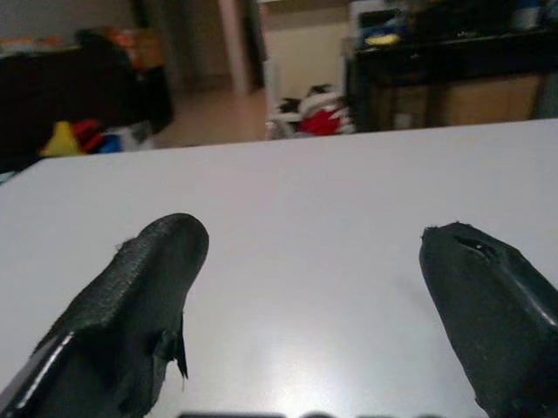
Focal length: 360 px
[request] The point at (288,359) — depth? (Unit: cm)
[reply] 24.5cm or so.
[request] Is the point at (350,361) nearer the camera than the point at (509,334), or is it the reverse?
[reply] The point at (509,334) is closer to the camera.
[request] For the point at (306,353) and the point at (513,250), whose distance to the camera is larger?
[reply] My answer is the point at (306,353).
[request] Let me check the distance from the point at (471,231) to the point at (166,246). (Unit: cm)
[reply] Looks like 7.1cm.
[request] Depth reading at the point at (471,231)? (Unit: cm)
[reply] It's about 8.6cm away.
[request] How far away does the point at (166,246) sit from the point where this was shot? (Unit: cm)
[reply] I'd say 7.9cm.
